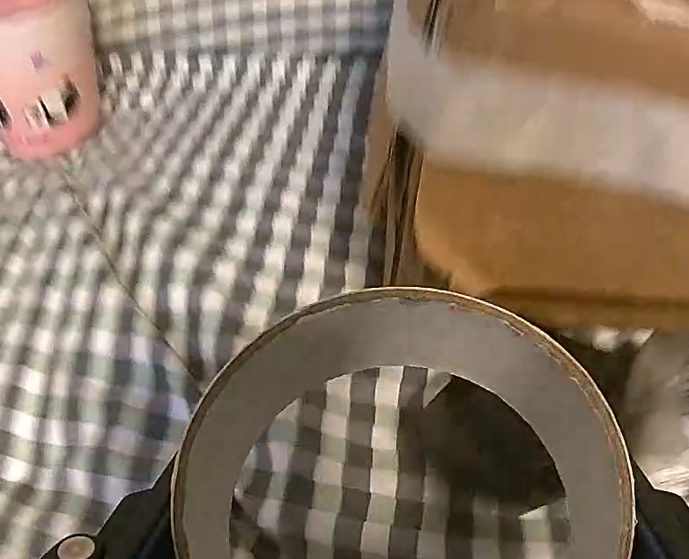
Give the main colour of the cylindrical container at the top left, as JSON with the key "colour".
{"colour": "pink"}
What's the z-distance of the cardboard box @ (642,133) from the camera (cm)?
Approx. 13.3 cm
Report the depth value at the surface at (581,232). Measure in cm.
Approx. 16.5 cm
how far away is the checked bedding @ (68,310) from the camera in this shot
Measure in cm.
Approx. 22.5 cm
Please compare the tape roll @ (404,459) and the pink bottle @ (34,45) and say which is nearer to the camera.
The tape roll
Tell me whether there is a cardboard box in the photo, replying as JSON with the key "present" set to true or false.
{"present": true}
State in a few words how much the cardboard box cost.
Can't tell from the photo.
